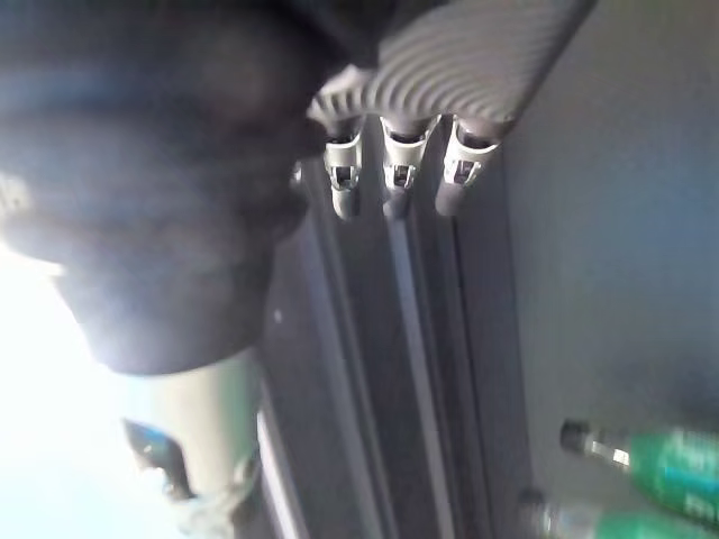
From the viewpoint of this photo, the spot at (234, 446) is 7 centimeters away.
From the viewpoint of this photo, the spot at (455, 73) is 7 centimeters away.
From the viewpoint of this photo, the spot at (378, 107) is 8 centimeters away.
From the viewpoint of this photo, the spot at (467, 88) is 7 centimeters away.
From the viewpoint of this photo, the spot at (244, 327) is 6 centimeters away.
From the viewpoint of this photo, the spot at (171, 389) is 6 centimeters away.
